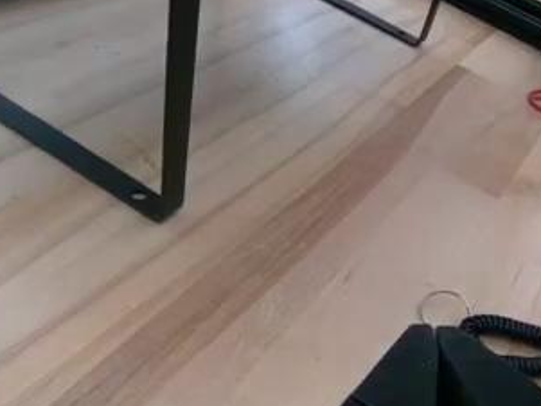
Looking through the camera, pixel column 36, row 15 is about 16.4 inches away.
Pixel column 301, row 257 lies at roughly 11.5 inches from the camera.
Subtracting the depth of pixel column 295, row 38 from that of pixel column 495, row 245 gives -5.6 inches.
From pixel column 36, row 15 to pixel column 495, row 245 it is 12.8 inches.
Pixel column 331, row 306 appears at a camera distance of 10.7 inches.
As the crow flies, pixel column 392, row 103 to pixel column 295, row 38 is 3.8 inches.
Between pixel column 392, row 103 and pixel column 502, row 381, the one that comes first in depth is pixel column 502, row 381.
